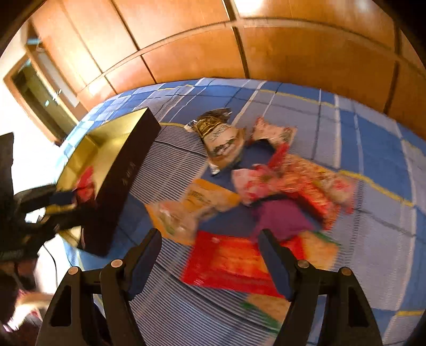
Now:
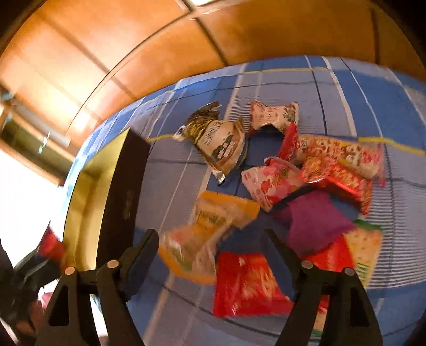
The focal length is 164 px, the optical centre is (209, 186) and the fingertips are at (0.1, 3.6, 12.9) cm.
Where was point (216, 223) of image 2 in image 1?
[203, 203]
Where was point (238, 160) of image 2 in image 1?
[233, 160]
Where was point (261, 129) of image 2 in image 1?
[259, 141]
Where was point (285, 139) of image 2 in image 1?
[276, 154]
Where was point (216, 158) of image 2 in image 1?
[215, 154]
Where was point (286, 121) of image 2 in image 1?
[281, 140]
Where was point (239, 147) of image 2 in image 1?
[237, 150]
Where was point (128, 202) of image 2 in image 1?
[128, 171]
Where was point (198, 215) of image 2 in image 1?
[189, 194]
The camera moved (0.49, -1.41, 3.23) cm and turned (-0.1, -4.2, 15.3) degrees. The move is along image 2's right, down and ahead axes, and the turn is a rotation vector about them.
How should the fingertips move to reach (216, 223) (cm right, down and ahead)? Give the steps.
Same point in image 1: (203, 203)
Lens distortion: small
Without the rotation = (203, 203) rotated by (0.1, 4.2, -15.3) degrees = (220, 202)
Disparity in y = 202 - 223 = -21 px
Pixels from centre = 202 - 186 = 16 px
Depth = (focal length · move down - pixels from centre · move ahead) / disparity = (164 · (-1.41) - 16 · 3.23) / (-21) = (-231.24 - 51.68) / (-21) = -282.92 / (-21) = 13.5 cm
Right of the camera = (x - centre x) · depth / focal length = (216 - 209) · 13.5 / 164 = 0.6 cm
Down from the camera = (y - centre y) · depth / focal length = (223 - 186) · 13.5 / 164 = 3.0 cm
Offset = (right, down, depth) - fingertips = (0.6, 3.0, 13.5) - (0.1, 3.6, 12.9) = (0.5, -0.6, 0.6) cm
Between the fingers? maybe
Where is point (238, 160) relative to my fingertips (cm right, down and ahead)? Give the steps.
Same point in image 1: (233, 160)
Lens distortion: small
Without the rotation = (233, 160) rotated by (0.1, 4.2, -15.3) degrees = (237, 152)
Disparity in y = 152 - 160 = -8 px, too small to triangulate
Estimated depth ≈ 16.1 cm
Right of the camera = (x - centre x) · depth / focal length = (238 - 209) · 16.1 / 164 = 2.8 cm
Down from the camera = (y - centre y) · depth / focal length = (160 - 186) · 16.1 / 164 = -2.6 cm
Offset = (right, down, depth) - fingertips = (2.8, -2.6, 16.1) - (0.1, 3.6, 12.9) = (2.7, -6.2, 3.2) cm
Between the fingers? no
